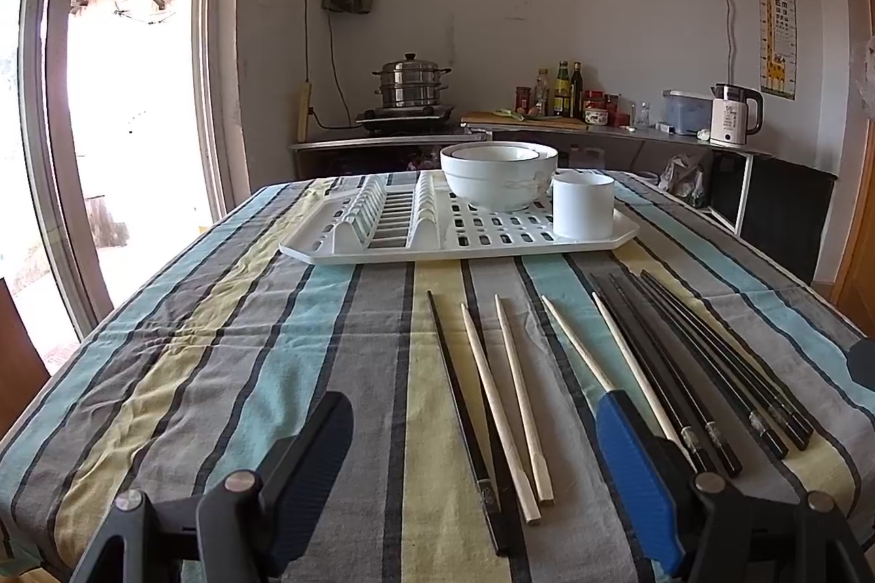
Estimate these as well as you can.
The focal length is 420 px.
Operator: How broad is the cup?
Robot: 0.065 m
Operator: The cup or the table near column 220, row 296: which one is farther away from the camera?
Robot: the cup
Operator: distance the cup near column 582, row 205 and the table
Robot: 0.369 m
